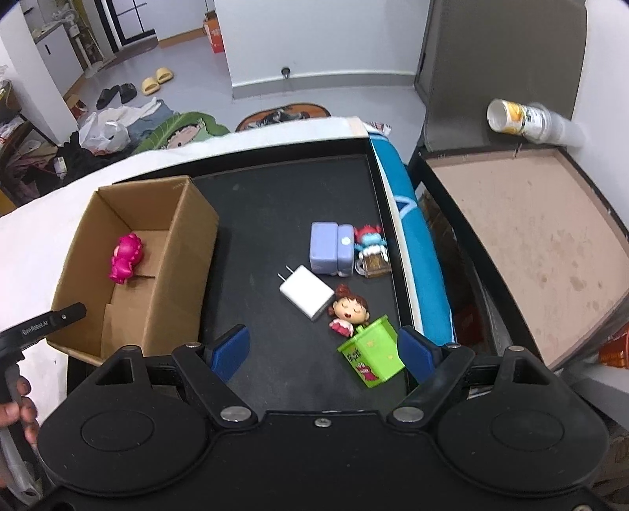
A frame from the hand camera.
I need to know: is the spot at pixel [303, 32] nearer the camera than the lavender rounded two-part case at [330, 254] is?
No.

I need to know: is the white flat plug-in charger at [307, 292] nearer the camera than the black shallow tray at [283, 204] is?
Yes.

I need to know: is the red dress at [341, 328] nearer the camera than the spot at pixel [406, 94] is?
Yes.

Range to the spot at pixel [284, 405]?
Approximately 27.0 cm.

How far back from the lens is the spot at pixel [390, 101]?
That's 123.8 cm.

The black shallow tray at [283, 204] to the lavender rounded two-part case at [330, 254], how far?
They're about 11.8 cm apart.

